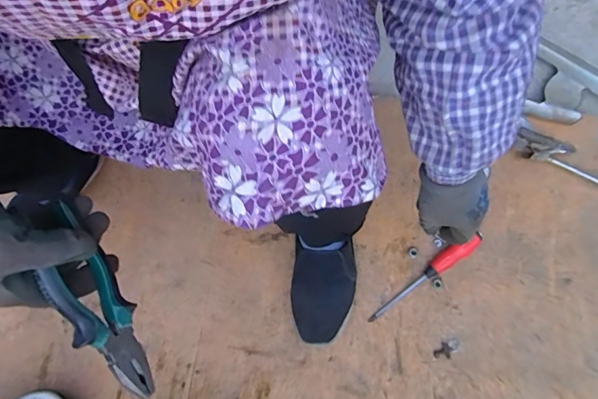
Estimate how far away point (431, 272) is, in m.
0.67
